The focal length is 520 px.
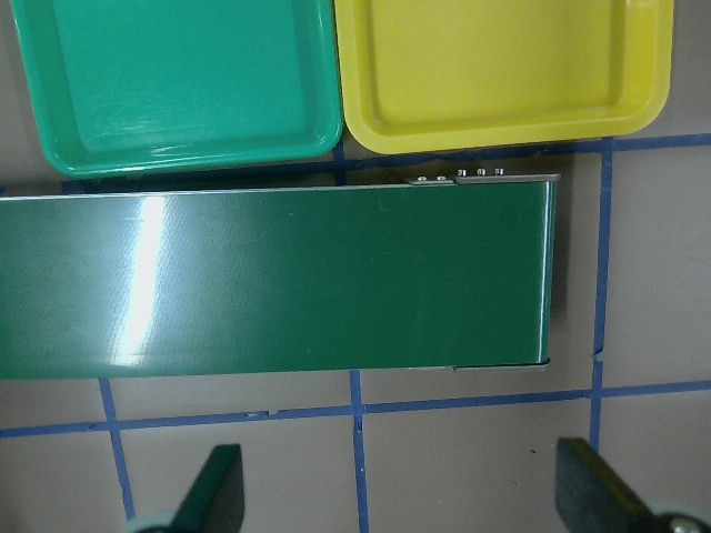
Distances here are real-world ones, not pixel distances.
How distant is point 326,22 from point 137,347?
0.30 meters

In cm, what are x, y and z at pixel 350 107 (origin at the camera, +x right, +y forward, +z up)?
(-0.6, 42.1, 13.0)

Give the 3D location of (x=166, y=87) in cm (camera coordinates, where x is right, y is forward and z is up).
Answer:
(-16.3, 43.9, 15.3)

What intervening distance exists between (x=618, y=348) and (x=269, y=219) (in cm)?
35.5

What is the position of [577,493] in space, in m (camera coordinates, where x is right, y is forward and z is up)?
(0.056, 0.131, -0.058)

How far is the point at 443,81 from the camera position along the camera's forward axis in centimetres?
44.0

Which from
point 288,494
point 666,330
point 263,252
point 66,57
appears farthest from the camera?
point 288,494

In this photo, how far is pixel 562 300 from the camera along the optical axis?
488mm

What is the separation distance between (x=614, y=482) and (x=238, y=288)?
333mm

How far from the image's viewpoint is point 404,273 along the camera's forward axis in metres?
0.41

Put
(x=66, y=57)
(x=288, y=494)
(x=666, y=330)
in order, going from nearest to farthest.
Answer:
(x=66, y=57), (x=666, y=330), (x=288, y=494)

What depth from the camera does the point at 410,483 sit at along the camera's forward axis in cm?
53.5

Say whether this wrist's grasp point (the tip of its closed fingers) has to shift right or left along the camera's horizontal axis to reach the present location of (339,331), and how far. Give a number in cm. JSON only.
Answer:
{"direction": "left", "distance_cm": 2.7}

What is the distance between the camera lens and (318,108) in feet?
1.44

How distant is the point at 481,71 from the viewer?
438 mm

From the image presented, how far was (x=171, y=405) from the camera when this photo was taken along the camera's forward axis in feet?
1.68

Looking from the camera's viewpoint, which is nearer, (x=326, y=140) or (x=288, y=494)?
(x=326, y=140)

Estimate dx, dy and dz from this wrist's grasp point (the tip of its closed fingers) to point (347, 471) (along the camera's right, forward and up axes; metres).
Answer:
(-0.023, 0.371, -0.153)

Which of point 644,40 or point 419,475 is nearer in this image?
point 644,40

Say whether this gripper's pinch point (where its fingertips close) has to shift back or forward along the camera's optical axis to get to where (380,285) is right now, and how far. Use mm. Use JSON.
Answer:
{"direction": "forward", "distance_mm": 251}

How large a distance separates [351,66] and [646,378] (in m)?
0.41

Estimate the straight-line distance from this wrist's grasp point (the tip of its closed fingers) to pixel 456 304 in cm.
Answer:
26.5

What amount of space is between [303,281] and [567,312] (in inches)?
10.10

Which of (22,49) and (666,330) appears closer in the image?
(22,49)

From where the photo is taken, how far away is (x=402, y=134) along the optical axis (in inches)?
16.78

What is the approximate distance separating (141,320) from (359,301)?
17.7cm

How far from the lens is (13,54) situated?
0.43 m
